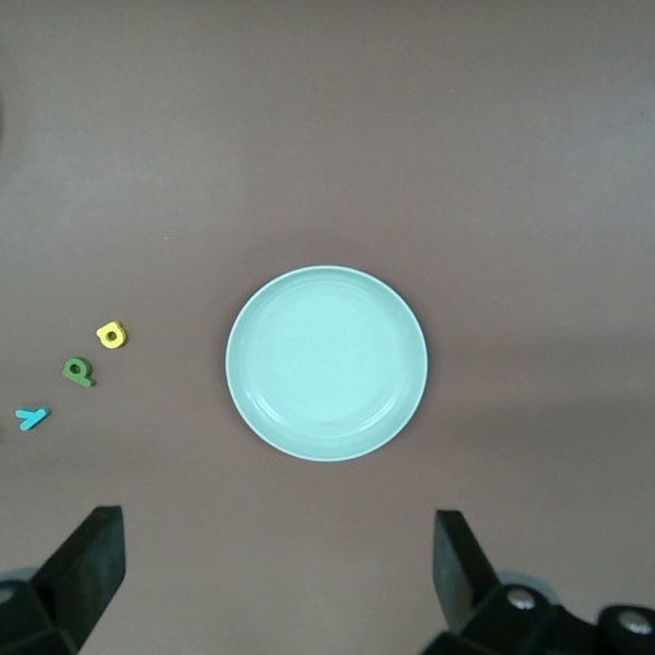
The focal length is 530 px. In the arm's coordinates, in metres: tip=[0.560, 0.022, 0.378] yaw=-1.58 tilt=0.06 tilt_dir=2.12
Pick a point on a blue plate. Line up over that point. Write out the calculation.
Blue plate: pixel (325, 362)
Going straight down, the gripper lands at: (321, 334)
Error right in the image ≈ 0.003 m
Error up in the image ≈ -0.029 m
Image right, in the arm's axes = (cos(yaw), sin(yaw)) = (cos(-1.58), sin(-1.58)) = (-0.009, -1.000)
Image up, in the arm's axes = (-sin(yaw), cos(yaw)) = (1.000, -0.009)
Move = error right * image right + error up * image up = 0.003 * (-0.009, -1.000) + (-0.029) * (1.000, -0.009) = (-0.029, -0.003) m
Target = tip + move = (0.560, 0.022) + (-0.029, -0.003) = (0.531, 0.019) m
Distance to move = sqrt((-0.029)^2 + (-0.003)^2) = 0.029 m
Lined up before moving (within 0.02 m)? 0.029 >= 0.02, so no
